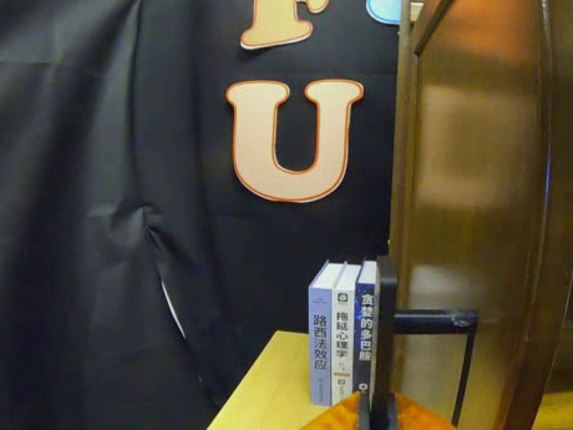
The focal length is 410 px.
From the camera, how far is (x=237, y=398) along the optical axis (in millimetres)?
642

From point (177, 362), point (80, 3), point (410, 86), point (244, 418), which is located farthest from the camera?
point (177, 362)

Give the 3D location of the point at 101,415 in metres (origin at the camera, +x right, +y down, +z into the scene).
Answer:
(-0.507, 0.566, 0.822)

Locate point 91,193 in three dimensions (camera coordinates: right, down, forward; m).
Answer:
(-0.470, -0.051, 0.873)

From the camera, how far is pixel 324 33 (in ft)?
2.785

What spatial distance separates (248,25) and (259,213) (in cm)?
54.0

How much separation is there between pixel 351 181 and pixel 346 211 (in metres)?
0.080

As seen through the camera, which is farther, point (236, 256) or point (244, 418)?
point (236, 256)

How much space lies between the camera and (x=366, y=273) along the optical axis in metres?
0.664

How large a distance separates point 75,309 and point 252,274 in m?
0.472

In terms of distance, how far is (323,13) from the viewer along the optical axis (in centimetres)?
84.2

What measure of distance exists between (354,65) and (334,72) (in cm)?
5.0

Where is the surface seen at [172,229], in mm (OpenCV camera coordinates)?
(-304, 46, 1026)

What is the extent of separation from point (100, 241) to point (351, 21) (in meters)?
0.832

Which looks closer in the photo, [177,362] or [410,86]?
[410,86]

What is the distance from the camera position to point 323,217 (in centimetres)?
93.7

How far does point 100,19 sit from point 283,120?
0.582 m

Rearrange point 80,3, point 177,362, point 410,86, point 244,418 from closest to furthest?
point 410,86 → point 244,418 → point 80,3 → point 177,362

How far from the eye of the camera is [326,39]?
85.0 centimetres

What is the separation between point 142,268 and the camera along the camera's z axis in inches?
38.33

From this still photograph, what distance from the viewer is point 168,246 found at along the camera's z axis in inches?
40.78

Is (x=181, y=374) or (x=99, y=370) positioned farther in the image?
(x=181, y=374)

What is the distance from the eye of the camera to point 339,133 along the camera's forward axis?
34.70 inches
